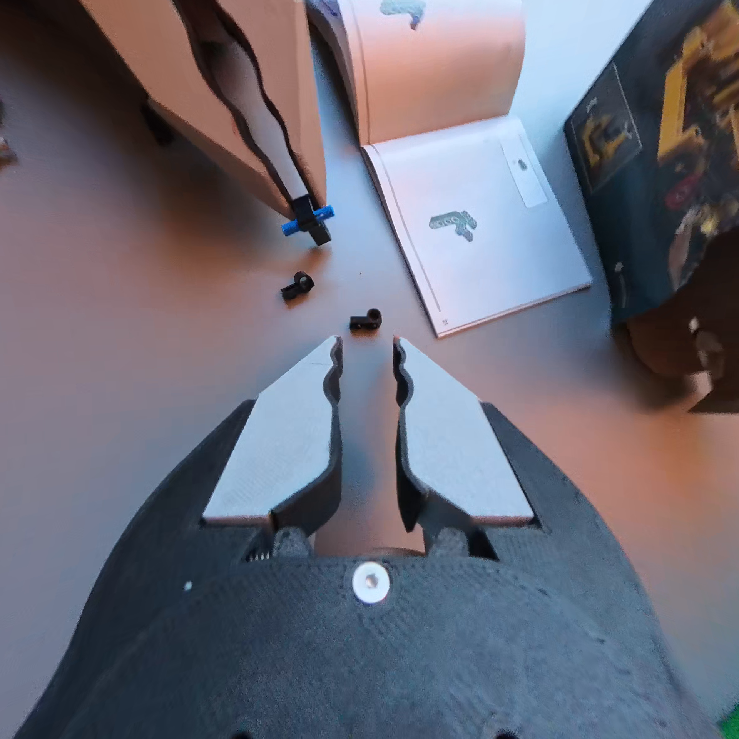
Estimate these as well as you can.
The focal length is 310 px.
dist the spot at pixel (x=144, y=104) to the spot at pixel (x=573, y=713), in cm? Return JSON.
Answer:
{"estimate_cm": 26.7}
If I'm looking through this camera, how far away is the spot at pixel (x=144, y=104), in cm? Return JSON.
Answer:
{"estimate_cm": 16.6}
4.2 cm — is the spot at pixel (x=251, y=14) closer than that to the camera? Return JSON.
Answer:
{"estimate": false}
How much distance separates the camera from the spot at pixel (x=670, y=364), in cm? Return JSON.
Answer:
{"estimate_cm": 17.6}
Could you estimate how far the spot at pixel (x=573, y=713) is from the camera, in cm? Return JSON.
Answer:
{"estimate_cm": 3.8}
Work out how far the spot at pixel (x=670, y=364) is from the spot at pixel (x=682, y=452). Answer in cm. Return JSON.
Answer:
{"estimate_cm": 4.9}
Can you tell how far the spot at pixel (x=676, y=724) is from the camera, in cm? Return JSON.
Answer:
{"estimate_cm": 3.9}
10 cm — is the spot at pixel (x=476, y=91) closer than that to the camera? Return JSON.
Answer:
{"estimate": false}
